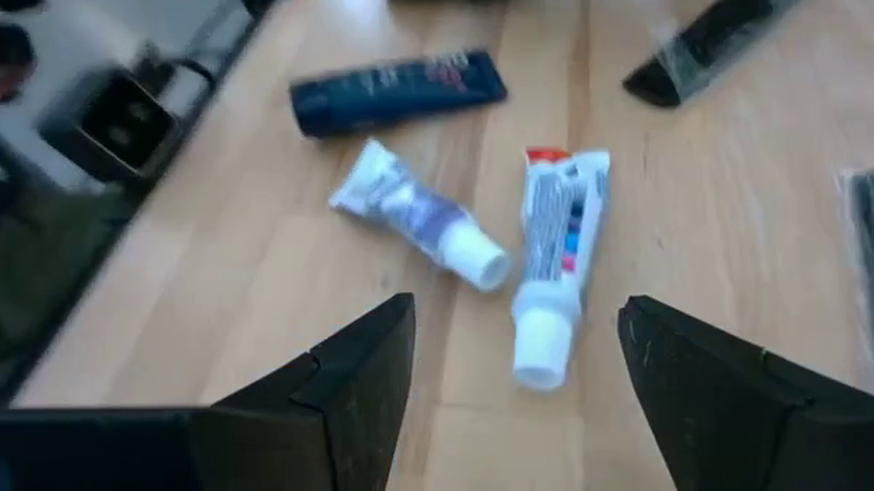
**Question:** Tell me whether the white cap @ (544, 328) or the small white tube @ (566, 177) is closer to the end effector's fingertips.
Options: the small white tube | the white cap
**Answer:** the white cap

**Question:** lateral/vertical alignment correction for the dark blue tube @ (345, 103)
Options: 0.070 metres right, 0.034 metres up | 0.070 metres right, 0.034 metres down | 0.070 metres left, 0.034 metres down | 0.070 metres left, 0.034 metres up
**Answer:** 0.070 metres left, 0.034 metres up

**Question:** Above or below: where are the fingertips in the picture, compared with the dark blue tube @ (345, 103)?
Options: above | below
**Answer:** below

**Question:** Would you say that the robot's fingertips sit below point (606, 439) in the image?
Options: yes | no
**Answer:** no

